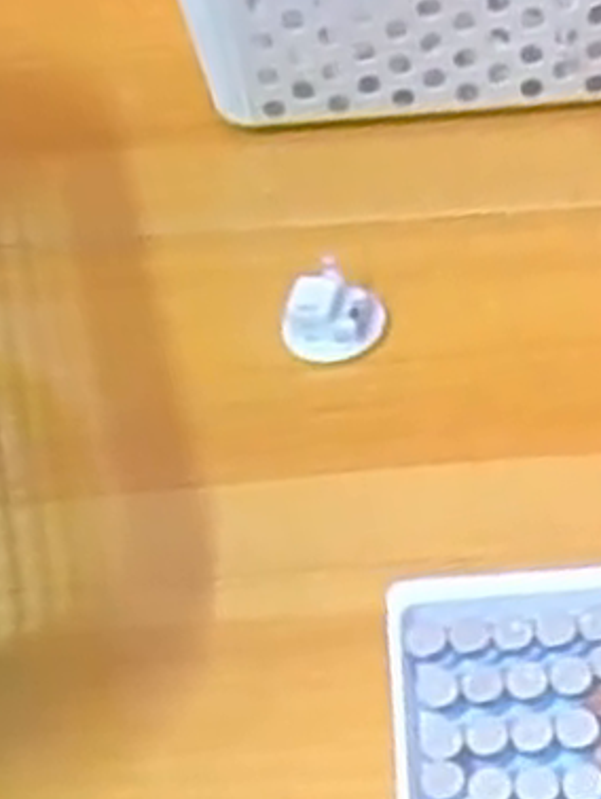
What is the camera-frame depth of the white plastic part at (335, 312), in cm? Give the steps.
Edge pixels: (281, 316), (388, 316)
Real size parallel to the image plane ≈ 3.4 cm
Size in the image = 388 - 281 = 107 px
Focal length ≈ 1570 px
Distance = focal length × real size / size in the image = 1570 × 3.4 / 107 = 49.9 cm
